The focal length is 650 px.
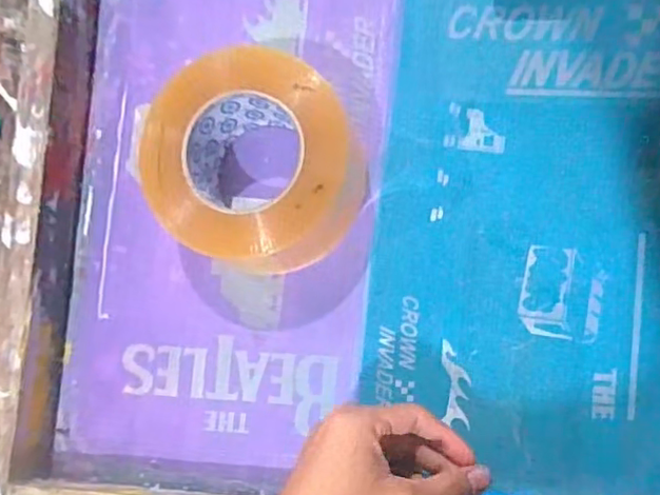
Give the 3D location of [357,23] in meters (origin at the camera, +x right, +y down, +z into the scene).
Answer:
(0.025, -0.154, 0.496)

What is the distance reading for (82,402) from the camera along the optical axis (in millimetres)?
492

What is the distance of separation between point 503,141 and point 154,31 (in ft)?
0.885

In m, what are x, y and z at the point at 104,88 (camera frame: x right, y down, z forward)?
(-0.157, -0.110, 0.537)

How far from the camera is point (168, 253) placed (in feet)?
1.644

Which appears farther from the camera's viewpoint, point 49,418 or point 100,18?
point 100,18

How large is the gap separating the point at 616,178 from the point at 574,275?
0.070 meters

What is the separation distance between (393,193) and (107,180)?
0.696 feet

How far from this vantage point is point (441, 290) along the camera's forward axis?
17.24 inches

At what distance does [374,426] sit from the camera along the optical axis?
0.350m

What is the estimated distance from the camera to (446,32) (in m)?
0.477

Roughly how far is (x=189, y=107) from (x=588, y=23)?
0.271 metres

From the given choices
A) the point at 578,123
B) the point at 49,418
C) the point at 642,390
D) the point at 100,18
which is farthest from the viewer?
the point at 100,18

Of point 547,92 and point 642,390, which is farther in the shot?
point 547,92

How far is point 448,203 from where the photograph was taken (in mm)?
451

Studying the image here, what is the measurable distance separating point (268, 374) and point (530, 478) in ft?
0.631

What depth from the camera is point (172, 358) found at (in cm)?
47.9

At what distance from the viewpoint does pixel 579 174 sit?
0.429m

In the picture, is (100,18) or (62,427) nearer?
(62,427)

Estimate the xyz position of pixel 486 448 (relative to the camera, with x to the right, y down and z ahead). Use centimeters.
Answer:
(10.4, 13.2, 40.7)

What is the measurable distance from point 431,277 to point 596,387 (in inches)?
5.20

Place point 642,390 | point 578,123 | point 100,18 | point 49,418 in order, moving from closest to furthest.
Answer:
point 642,390 < point 578,123 < point 49,418 < point 100,18

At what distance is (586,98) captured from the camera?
0.437m
